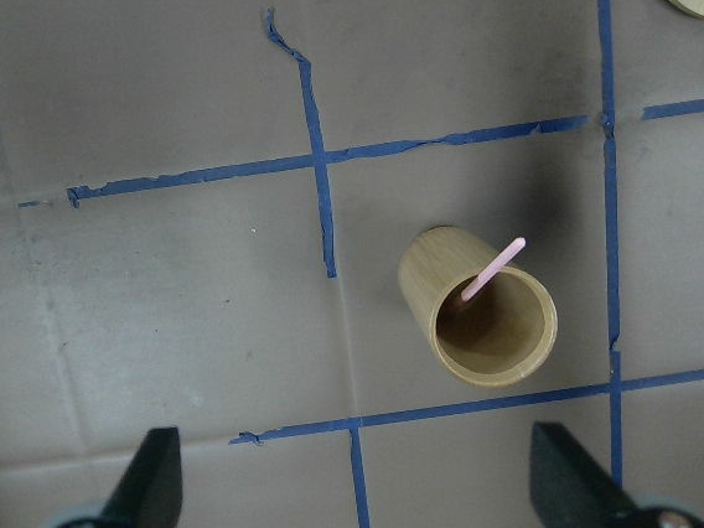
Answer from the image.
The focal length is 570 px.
Taken left-right from the claw, the cup is located 4.8 inches right.
Along the tool axis, the cup sits beyond the tool tip by 10.1 inches.
